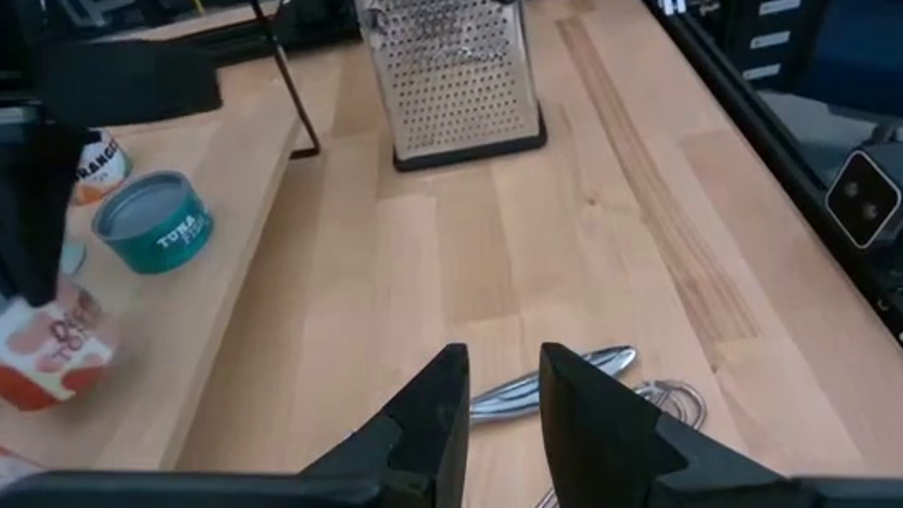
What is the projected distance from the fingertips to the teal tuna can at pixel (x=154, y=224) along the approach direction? 22.5 centimetres
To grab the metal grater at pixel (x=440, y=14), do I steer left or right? left
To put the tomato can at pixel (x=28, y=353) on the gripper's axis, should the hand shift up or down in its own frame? down
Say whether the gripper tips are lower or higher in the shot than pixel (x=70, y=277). lower
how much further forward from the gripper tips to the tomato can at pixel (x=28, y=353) 11.9 centimetres
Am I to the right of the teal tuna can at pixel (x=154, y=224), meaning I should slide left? yes
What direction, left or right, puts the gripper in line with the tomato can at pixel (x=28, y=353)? left
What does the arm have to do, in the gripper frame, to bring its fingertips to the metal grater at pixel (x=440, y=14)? left: 1.9 centimetres; up: 9.5 centimetres; forward: 30.0 centimetres
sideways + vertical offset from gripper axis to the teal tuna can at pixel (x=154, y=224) left: 19.6 centimetres; down: 3.0 centimetres
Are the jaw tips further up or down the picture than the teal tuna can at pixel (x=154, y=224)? down
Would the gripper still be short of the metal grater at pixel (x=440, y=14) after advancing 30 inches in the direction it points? no
